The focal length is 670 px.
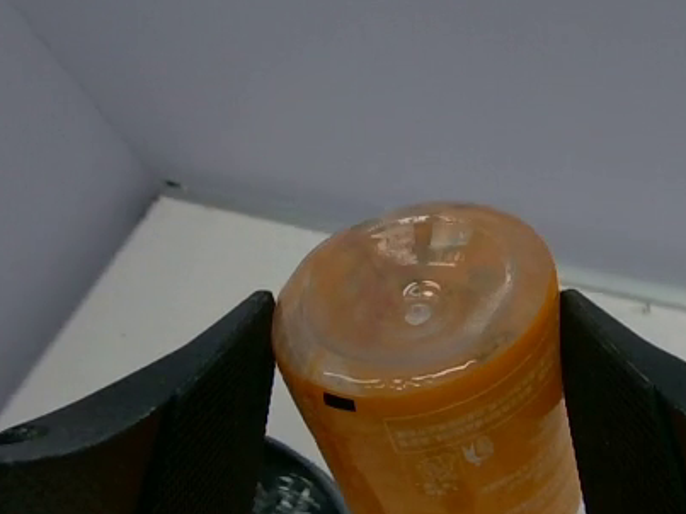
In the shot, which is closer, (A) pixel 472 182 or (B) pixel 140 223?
(A) pixel 472 182

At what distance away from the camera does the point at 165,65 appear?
735 mm

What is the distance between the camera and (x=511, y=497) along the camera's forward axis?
0.134 m

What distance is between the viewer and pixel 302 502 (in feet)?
1.267

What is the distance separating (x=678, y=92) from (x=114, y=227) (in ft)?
2.518

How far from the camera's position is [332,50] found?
1.915ft

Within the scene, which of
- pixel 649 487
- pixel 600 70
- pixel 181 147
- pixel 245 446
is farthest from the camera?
pixel 181 147

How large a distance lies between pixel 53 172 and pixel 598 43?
0.691 m

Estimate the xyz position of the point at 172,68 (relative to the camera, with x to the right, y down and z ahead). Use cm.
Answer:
(-18.2, -20.3, 73.1)

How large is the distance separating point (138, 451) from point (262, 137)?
27.89 inches

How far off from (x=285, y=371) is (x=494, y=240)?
0.169ft

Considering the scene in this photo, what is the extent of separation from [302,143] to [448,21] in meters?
0.280

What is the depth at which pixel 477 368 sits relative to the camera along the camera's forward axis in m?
0.115

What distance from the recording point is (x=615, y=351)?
99mm

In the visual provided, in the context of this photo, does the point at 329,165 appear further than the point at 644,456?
Yes

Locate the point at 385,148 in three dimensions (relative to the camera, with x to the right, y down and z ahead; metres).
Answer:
(0.043, -0.109, 0.671)

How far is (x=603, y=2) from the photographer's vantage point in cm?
41.5

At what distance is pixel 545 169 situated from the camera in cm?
58.2

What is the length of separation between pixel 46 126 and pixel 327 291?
0.813 m

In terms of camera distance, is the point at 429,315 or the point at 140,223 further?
the point at 140,223

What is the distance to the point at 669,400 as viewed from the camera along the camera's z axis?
0.079 metres

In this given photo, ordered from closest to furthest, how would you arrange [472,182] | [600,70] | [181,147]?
1. [600,70]
2. [472,182]
3. [181,147]

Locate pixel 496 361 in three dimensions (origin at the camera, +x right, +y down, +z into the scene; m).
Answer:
(0.027, 0.018, 0.115)
